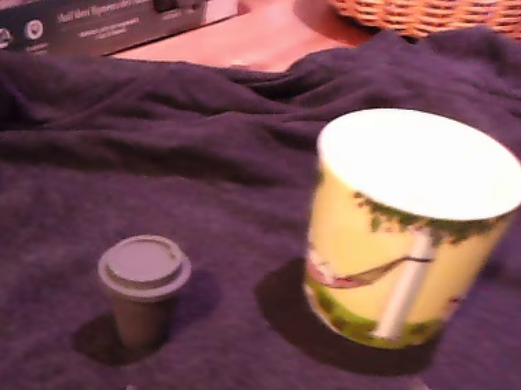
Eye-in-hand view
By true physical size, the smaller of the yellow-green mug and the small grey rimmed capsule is the small grey rimmed capsule.
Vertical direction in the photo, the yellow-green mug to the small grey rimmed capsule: down.
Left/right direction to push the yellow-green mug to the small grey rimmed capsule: left.
